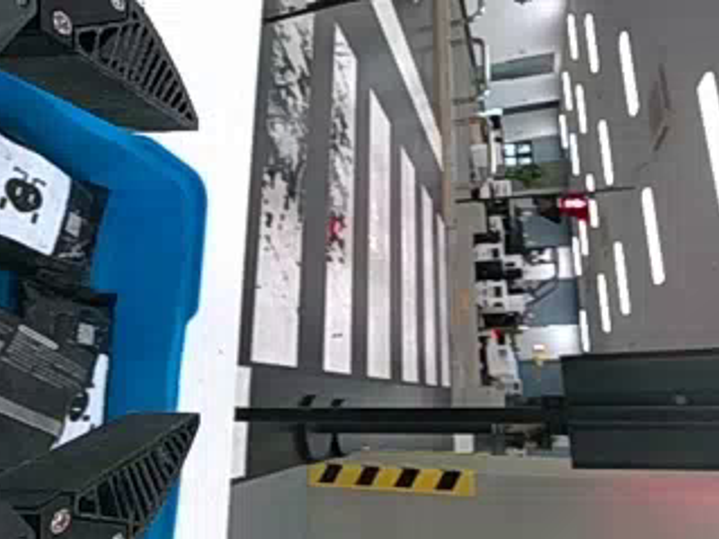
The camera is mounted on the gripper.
the black package near <73, 314> width across (centimeters): 3.6
depth reading for the black package near <73, 314> (centimeters): 33.1
measured distance the black package near <73, 314> to the dark package near <37, 208> (centimeters): 7.7
